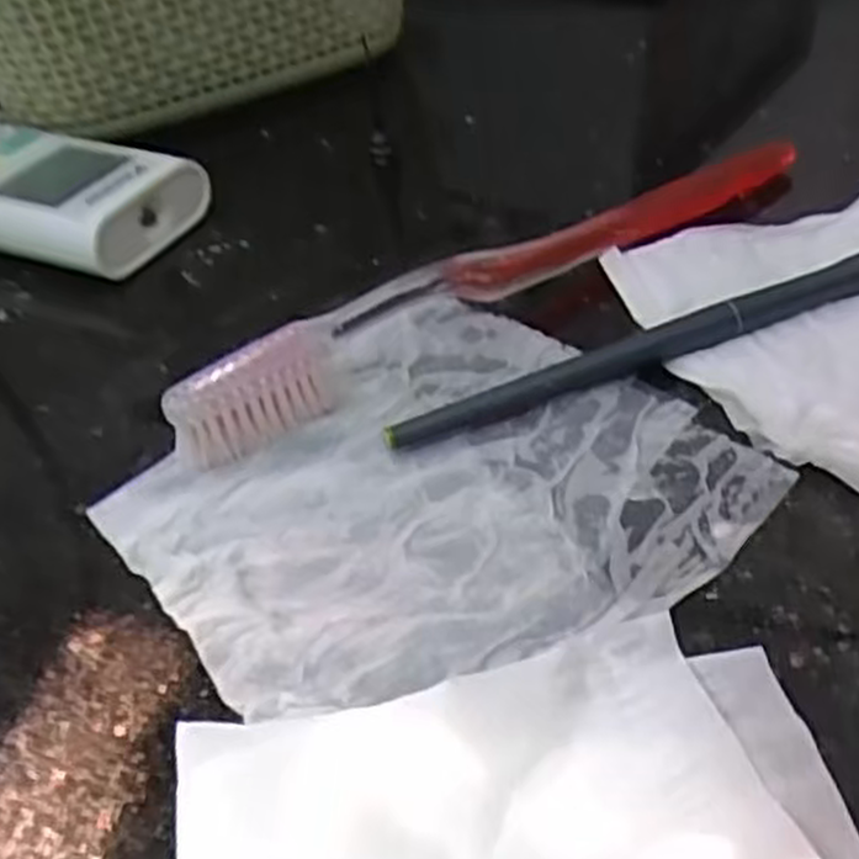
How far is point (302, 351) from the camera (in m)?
0.232
